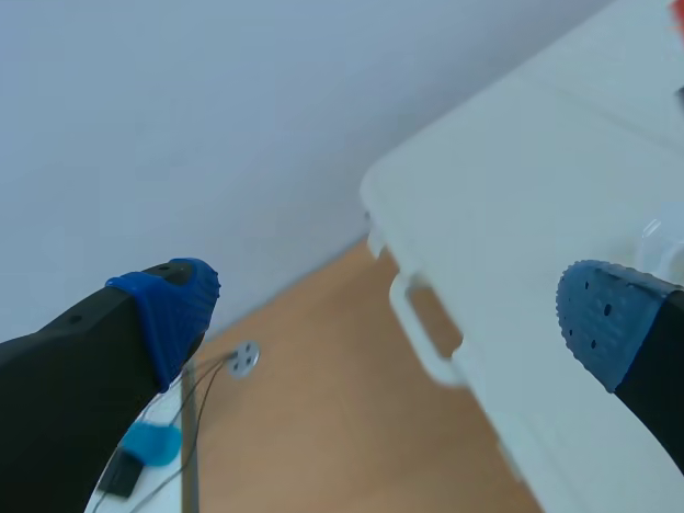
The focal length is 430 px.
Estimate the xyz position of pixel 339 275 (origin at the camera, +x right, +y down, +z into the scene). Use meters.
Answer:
(-0.005, 0.037, 0.822)

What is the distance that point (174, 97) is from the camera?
60.3cm

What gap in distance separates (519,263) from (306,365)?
43.6 centimetres

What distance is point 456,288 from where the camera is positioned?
40.9 cm

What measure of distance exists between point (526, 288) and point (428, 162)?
23.3cm

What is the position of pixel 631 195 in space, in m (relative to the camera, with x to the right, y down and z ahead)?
(0.260, -0.055, 0.379)

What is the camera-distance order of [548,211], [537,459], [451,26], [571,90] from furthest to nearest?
1. [451,26]
2. [571,90]
3. [548,211]
4. [537,459]

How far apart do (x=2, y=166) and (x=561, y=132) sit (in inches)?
28.10

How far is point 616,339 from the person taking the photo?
0.087 meters

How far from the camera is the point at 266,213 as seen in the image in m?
0.756

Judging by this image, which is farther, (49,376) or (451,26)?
(451,26)

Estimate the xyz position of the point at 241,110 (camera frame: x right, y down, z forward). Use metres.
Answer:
(-0.148, -0.216, 0.639)

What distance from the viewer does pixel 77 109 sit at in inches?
22.69

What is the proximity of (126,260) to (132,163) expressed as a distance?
0.177 m

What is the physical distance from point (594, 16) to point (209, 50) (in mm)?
514

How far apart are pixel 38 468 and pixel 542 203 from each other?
0.441 meters

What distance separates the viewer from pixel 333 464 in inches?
23.25

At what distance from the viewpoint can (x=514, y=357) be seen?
0.340 m

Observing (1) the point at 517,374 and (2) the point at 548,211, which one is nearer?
(1) the point at 517,374

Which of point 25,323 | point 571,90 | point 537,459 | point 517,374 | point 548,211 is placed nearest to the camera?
point 537,459

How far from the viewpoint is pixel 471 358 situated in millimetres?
356

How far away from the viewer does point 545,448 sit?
28.8 cm

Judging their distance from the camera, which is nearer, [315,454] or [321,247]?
[315,454]
